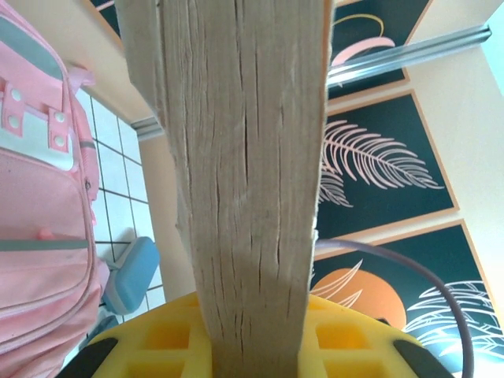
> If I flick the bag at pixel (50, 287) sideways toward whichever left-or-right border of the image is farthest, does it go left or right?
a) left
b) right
b
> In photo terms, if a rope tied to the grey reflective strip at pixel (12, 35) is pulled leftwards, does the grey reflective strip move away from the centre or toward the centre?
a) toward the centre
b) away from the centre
b
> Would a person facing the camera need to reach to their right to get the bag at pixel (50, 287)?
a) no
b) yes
b
